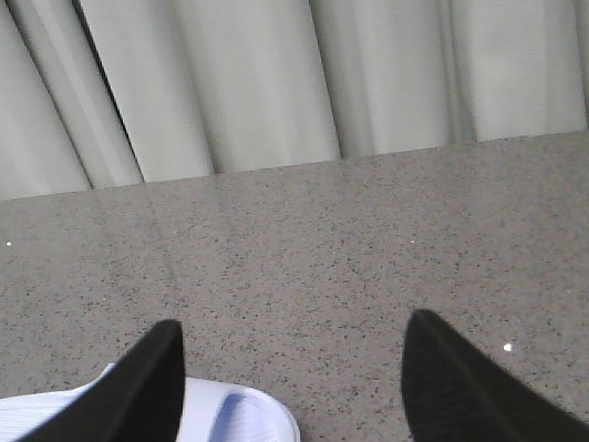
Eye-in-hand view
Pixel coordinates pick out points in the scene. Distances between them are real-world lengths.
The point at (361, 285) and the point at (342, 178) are 20.2 centimeters apart.
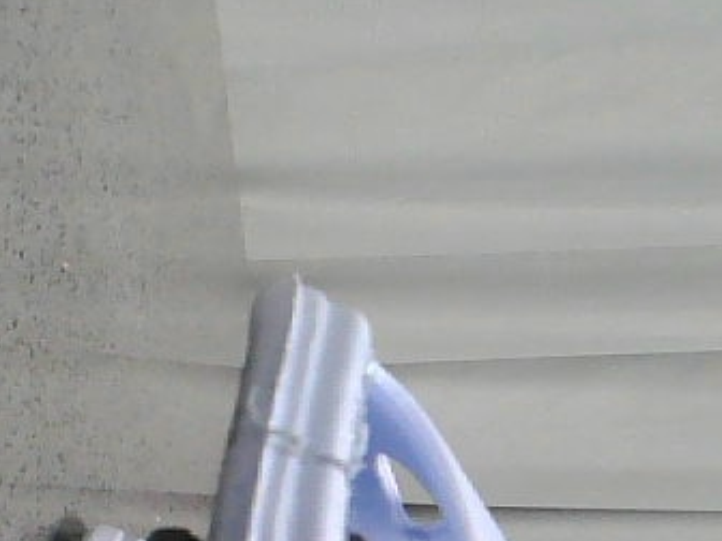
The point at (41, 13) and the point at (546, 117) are 44.3 centimeters apart.
